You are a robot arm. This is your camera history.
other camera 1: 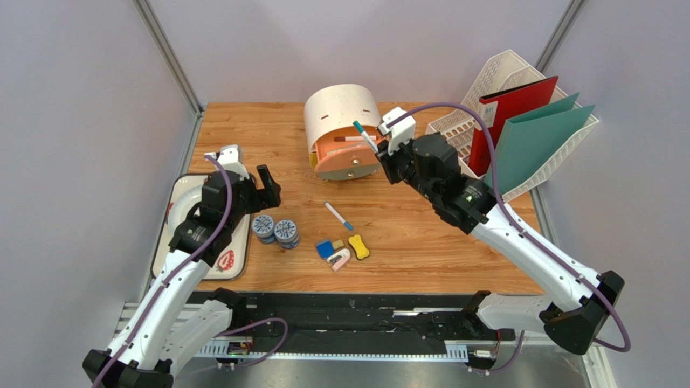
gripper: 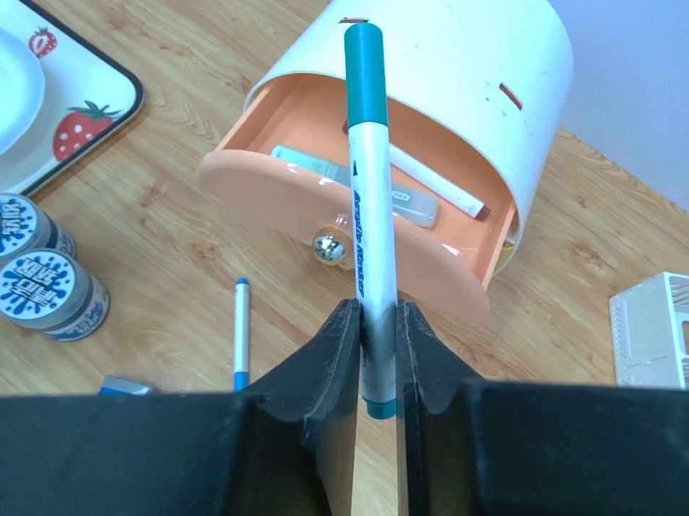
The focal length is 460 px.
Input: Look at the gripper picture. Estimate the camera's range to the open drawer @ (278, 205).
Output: It's about 282 mm away.
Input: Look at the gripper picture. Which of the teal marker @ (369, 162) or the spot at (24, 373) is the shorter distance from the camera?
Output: Pretty sure it's the teal marker @ (369, 162).
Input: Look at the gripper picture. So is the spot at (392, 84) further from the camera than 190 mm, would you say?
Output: yes
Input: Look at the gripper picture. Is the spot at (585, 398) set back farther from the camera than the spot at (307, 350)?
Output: no
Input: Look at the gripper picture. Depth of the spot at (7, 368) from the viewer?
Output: It's 428 mm away.
